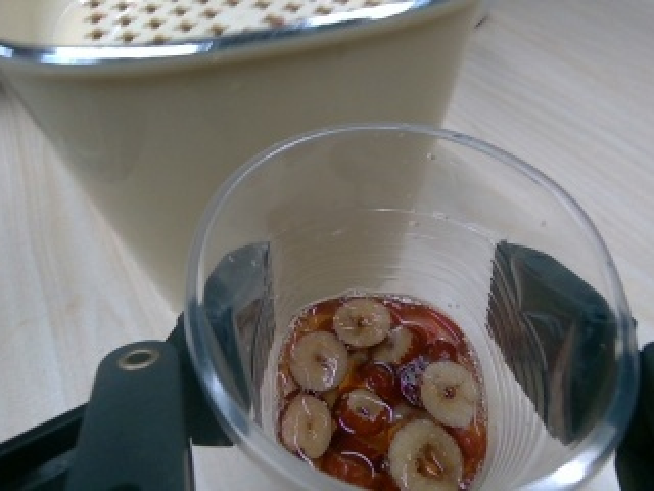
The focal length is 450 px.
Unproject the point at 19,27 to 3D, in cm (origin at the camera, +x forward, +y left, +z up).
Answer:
(13.1, 8.9, 6.3)

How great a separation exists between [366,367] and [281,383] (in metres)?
0.018

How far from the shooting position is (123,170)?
11.3cm

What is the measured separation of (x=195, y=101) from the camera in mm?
96

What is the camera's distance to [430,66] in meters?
0.113

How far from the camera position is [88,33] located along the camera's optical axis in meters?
0.148

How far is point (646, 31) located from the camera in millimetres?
356

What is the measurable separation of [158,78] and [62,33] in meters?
0.085

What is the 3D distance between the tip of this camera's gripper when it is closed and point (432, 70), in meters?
0.055

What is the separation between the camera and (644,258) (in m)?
0.211

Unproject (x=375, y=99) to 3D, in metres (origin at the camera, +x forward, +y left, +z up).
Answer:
(0.113, -0.012, 0.037)

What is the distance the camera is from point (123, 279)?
0.210m

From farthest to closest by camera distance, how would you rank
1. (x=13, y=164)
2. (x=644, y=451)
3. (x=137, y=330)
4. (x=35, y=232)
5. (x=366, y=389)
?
(x=13, y=164)
(x=35, y=232)
(x=137, y=330)
(x=366, y=389)
(x=644, y=451)

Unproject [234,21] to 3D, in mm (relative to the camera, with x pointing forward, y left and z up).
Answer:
(151, 31, 76)

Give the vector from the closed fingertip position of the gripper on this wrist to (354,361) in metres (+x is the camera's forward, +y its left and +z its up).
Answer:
(-0.018, 0.007, -0.018)

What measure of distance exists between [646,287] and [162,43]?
22.1cm

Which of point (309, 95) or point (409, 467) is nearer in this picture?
point (409, 467)

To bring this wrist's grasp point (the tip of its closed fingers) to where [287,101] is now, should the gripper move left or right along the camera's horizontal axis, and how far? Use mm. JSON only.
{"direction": "left", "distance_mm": 22}

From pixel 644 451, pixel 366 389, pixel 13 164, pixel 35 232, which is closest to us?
pixel 644 451

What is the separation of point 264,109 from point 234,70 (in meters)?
0.013

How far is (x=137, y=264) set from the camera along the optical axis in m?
0.216

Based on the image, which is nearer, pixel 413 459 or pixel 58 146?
pixel 413 459

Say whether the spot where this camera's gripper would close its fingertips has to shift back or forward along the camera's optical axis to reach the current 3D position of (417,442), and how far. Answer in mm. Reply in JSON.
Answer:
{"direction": "back", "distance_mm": 28}

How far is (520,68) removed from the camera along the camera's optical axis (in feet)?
1.053

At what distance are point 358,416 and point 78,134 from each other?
0.088 m

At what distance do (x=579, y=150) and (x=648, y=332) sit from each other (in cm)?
12.3

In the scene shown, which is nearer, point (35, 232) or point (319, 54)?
point (319, 54)
